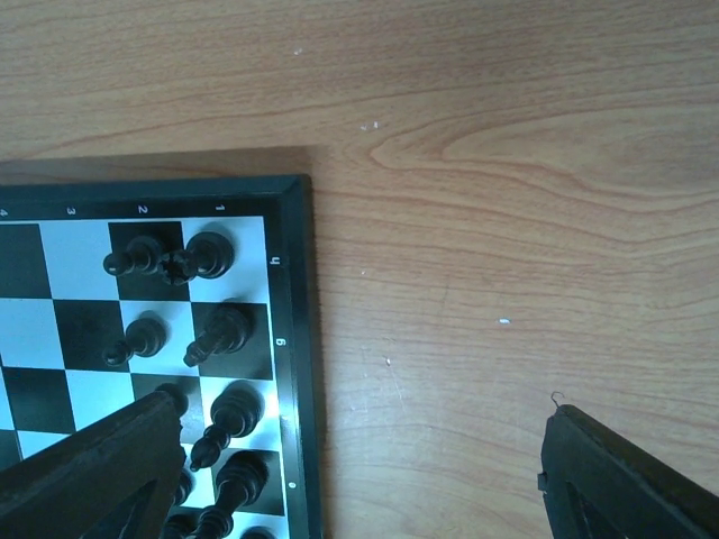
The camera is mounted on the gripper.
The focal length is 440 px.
The spot at 412,486 — depth in mm? A rough figure will do.
Answer: About 191 millimetres from the camera.
The spot at 663,233 — depth in mm? A rough figure will do.
Answer: About 153 millimetres from the camera.
The spot at 624,490 — depth in mm? A rough figure will do.
Answer: About 65 millimetres from the camera.
The spot at 72,325 — depth in mm? A rough figure will do.
Answer: About 181 millimetres from the camera.
The spot at 454,148 — depth in mm? A rough figure will do.
Answer: About 158 millimetres from the camera.
The spot at 152,522 — depth in mm? A rough figure will do.
Answer: About 85 millimetres from the camera.
Can you measure the spot at 152,522 to the spot at 412,486 in mm? A rough figure will do.
Answer: Roughly 132 millimetres.
